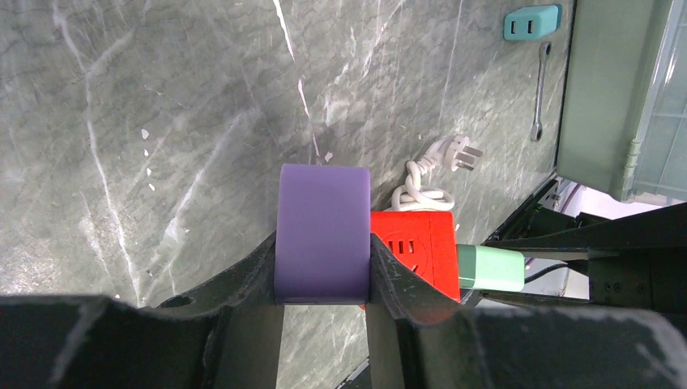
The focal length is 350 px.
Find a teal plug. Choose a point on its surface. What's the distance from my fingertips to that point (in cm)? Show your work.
Where the fingertips would meet: at (328, 237), depth ~ 14.9 cm
Teal plug: at (533, 22), depth ~ 35.1 cm
Ahead = object depth - fingertip depth = 35.1 - 14.9 = 20.2 cm
Right of the fingertips ~ 20.0 cm
Down from the fingertips ~ -19.4 cm
Straight-line distance = sqrt(ahead**2 + right**2 + down**2) = sqrt(20.2**2 + 20.0**2 + (-19.4)**2) = 34.4 cm
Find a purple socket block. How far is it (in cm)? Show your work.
Pixel: (322, 214)
Opposite edges: (321, 304), (324, 166)
Span in the image = sqrt((324 - 321)**2 + (304 - 166)**2) = 138 px
Actual span ~ 4.8 cm
Depth = focal length * actual span / span in the image = 350 * 4.8 / 138 = 12.2 cm
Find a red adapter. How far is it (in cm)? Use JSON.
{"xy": [416, 234], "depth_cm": 21.4}
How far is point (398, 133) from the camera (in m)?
0.32
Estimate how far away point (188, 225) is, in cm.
21.5
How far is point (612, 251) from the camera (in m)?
0.20
